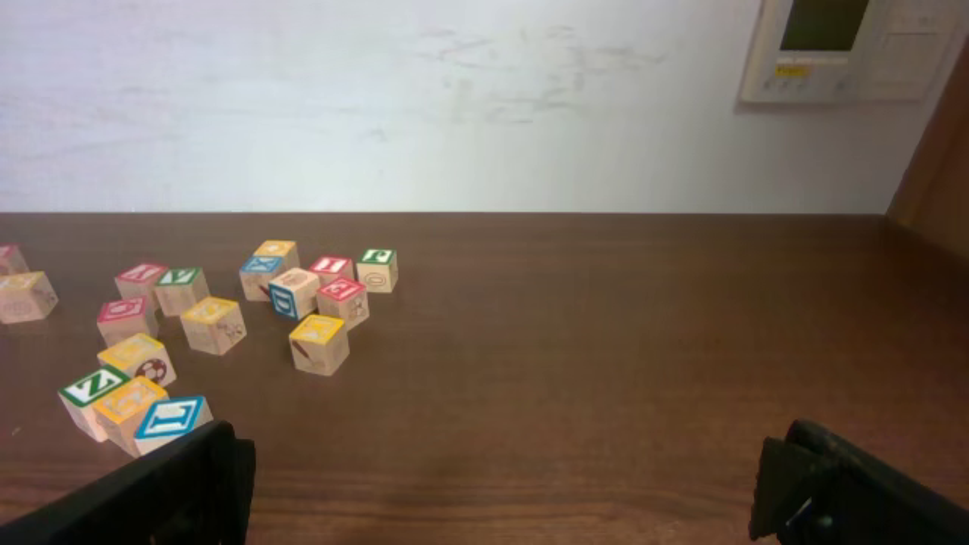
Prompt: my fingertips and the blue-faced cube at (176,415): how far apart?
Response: 10.4 inches

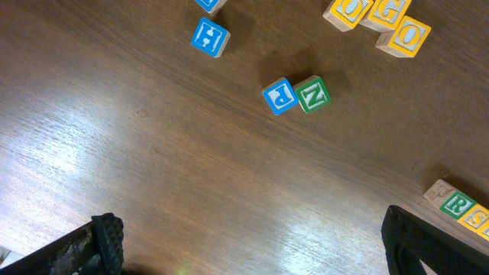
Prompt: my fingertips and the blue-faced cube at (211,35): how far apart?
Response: 8.4 inches

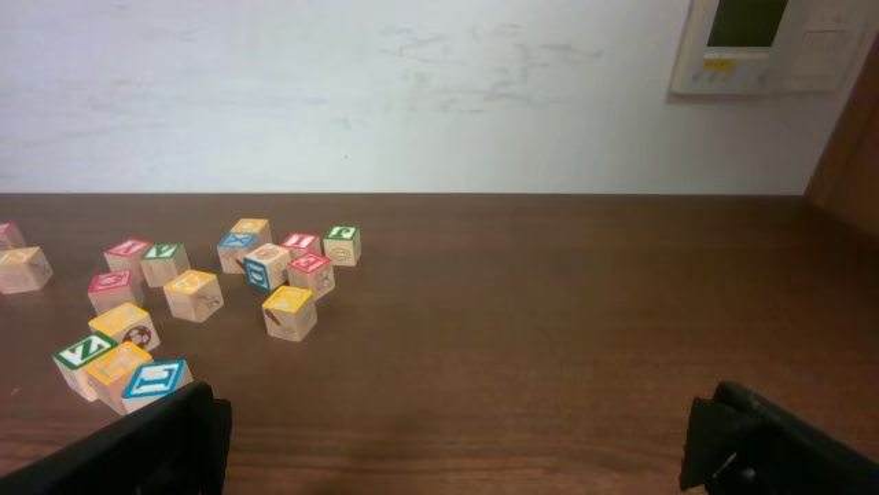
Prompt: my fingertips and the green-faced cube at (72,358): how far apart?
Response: 12.6 inches

